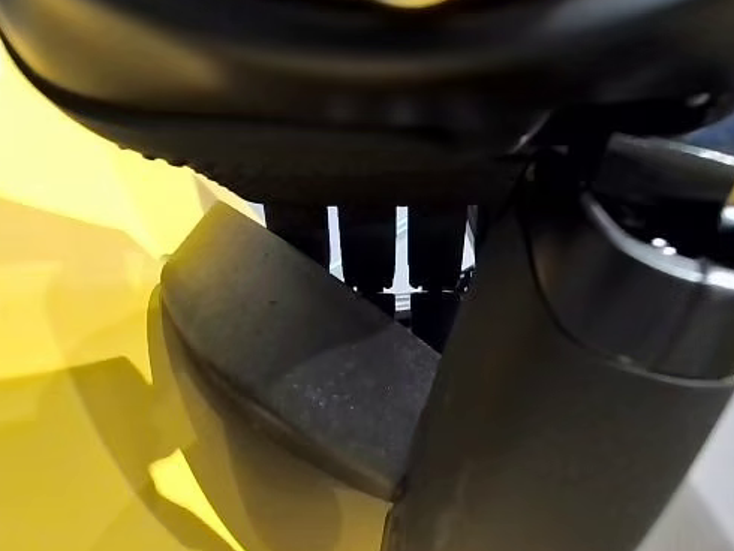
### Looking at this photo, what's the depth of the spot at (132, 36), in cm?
roughly 4.8 cm

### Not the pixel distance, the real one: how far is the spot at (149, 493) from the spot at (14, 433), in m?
roughly 0.028 m

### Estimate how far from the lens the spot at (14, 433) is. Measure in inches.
roughly 3.7 in

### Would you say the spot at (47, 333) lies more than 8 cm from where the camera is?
yes

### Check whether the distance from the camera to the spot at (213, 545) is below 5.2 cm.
no

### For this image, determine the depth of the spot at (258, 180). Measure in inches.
roughly 2.8 in

